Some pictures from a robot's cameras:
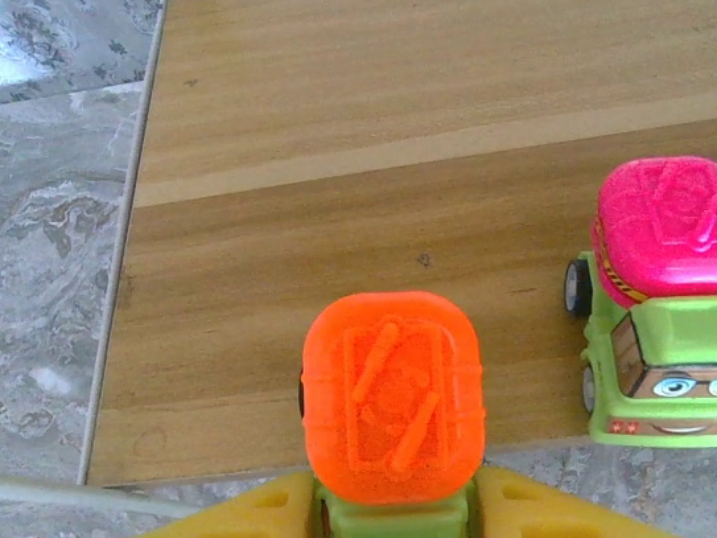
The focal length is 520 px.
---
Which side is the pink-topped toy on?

Right.

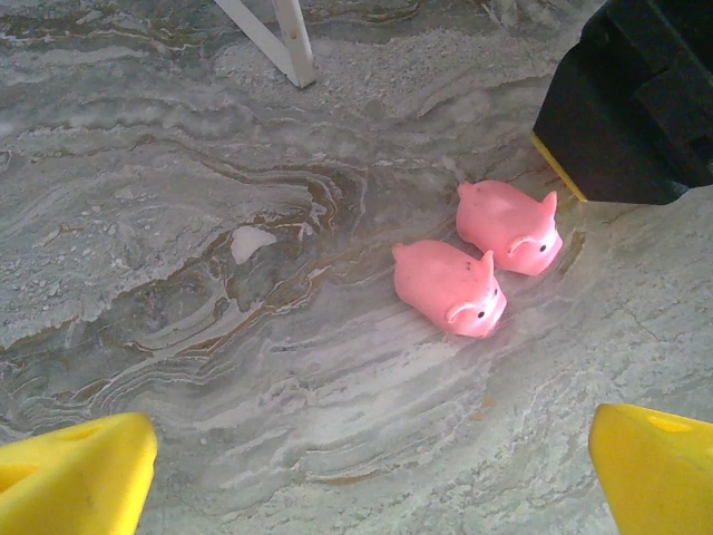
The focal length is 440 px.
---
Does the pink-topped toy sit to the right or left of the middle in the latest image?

Right.

